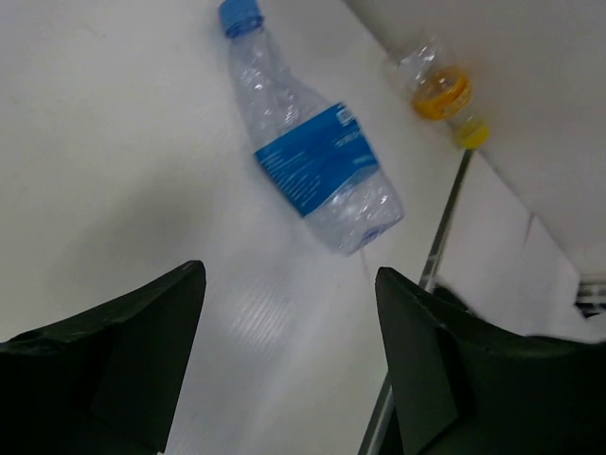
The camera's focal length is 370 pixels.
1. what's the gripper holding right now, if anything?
Nothing, there's only empty space between the two dark fingers.
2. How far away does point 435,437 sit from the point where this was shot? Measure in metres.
Approximately 0.082 m
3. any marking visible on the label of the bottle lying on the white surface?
There's a small pale printed patch near one edge of the label.
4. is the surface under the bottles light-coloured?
Yes, it's whitish grey.
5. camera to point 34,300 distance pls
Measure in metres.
Approximately 0.199 m
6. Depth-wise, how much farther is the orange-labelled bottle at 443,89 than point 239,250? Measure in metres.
Approximately 0.115 m
